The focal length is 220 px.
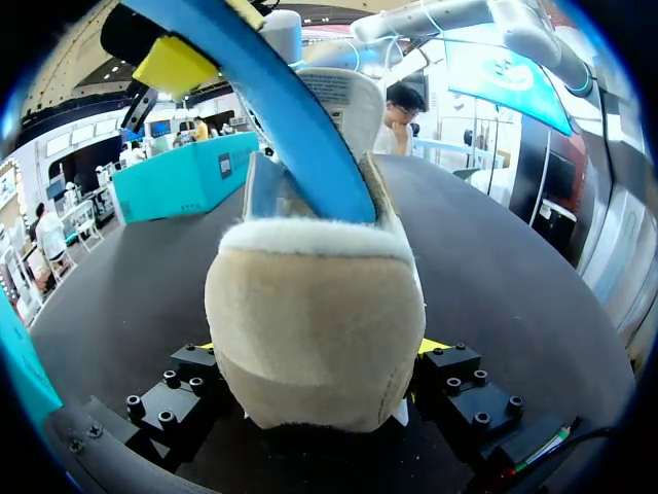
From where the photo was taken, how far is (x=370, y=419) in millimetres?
54

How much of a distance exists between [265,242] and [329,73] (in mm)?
125

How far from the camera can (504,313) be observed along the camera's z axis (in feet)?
0.485

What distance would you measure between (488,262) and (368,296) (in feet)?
0.828

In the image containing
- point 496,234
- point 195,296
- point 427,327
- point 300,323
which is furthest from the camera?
point 496,234

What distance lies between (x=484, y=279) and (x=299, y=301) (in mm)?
230

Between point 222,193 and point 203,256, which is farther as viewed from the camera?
point 222,193

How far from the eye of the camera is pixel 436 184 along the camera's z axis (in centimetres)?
48.7

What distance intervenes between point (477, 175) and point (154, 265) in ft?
7.296

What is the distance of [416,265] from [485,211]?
10.91 inches

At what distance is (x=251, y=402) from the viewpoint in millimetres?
53

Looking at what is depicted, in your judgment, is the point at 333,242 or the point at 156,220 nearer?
the point at 333,242

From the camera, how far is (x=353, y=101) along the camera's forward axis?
11.8 centimetres

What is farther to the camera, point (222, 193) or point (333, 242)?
point (222, 193)

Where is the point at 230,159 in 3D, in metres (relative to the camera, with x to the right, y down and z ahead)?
(-0.225, -0.219, 0.443)

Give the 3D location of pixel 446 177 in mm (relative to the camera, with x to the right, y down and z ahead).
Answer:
(362, -226, 558)

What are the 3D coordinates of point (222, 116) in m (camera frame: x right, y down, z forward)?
(-2.735, -3.558, 4.432)

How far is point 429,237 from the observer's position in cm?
26.6

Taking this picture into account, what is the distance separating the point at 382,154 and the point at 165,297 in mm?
930

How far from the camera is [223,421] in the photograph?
0.298 feet

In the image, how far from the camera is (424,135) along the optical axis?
402.7 centimetres

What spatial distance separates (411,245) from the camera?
25.1 cm

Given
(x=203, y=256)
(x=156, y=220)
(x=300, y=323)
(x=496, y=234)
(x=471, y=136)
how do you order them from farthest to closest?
1. (x=471, y=136)
2. (x=156, y=220)
3. (x=496, y=234)
4. (x=203, y=256)
5. (x=300, y=323)
